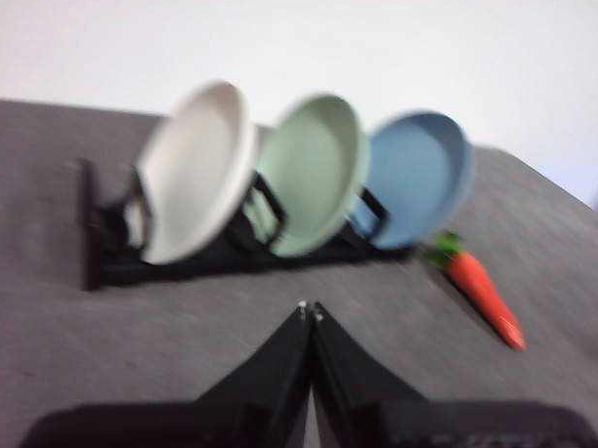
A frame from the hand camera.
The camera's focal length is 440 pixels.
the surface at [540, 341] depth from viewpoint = 21.2 in
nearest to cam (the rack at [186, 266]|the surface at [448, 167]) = The rack at [186, 266]
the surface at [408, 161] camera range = 23.8 in
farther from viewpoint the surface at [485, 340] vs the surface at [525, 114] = The surface at [525, 114]
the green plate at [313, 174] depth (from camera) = 20.6 in
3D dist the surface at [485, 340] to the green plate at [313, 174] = 11.0 in
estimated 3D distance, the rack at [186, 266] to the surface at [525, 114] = 40.6 in
